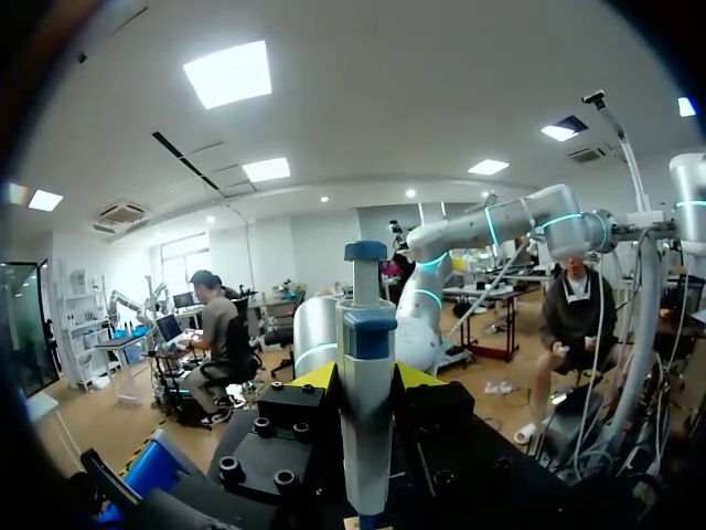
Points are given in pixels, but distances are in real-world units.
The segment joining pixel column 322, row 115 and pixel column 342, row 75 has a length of 0.59m.
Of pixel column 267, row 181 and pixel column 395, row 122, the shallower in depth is pixel column 395, row 122.
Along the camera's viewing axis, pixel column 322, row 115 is 1.86m out.
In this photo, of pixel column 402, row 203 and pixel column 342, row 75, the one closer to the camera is pixel column 342, row 75.
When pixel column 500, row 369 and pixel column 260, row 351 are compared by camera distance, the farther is pixel column 260, row 351.
